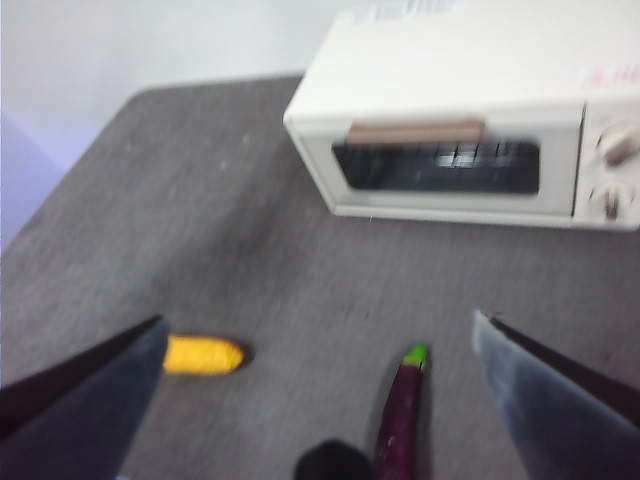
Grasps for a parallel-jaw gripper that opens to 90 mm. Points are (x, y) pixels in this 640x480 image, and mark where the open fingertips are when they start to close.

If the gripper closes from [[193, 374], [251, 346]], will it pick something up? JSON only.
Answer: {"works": false, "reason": "finger_hits_object"}

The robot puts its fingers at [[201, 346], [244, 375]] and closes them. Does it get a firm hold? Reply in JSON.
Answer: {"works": false, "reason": "finger_hits_object"}

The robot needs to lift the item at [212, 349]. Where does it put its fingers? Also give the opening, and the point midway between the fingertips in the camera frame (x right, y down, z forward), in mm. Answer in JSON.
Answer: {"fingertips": [[208, 384], [221, 338]], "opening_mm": 59, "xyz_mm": [-142, 153, 566]}

